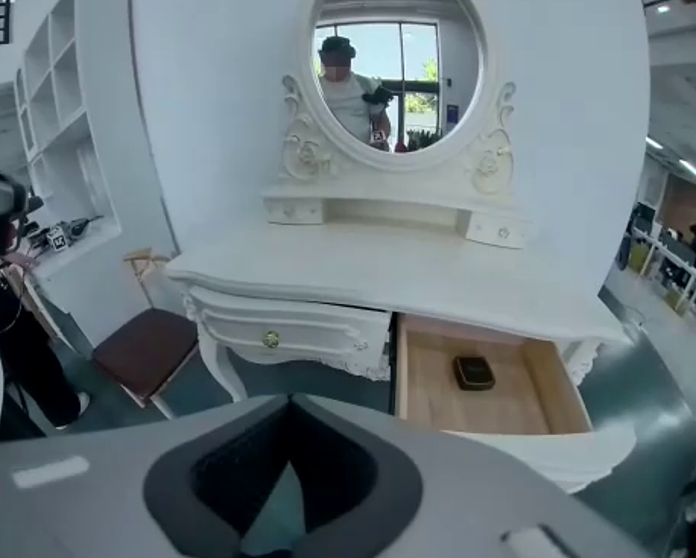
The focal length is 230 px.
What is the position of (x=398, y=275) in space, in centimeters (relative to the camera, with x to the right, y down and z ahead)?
(9.7, -0.6, 44.4)

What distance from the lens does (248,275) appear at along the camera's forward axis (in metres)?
0.41

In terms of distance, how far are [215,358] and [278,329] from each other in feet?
1.07

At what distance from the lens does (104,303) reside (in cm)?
58.7

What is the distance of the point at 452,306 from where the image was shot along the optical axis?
38.2 centimetres

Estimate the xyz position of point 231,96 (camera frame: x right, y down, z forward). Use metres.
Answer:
(-0.356, -0.630, 0.597)

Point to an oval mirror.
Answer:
(395, 49)

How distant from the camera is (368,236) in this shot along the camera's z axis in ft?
1.93

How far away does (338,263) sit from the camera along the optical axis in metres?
0.47

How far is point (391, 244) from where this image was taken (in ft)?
1.82

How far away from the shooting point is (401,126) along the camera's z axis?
23.71 inches

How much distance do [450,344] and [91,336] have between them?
120.4 cm

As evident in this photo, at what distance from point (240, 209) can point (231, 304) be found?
0.55 m

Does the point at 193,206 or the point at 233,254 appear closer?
the point at 233,254

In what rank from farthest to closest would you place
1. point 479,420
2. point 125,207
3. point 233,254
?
point 125,207
point 233,254
point 479,420

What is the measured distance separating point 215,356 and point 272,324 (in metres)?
0.32

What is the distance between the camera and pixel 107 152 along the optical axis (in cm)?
52.1

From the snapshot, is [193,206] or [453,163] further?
[193,206]
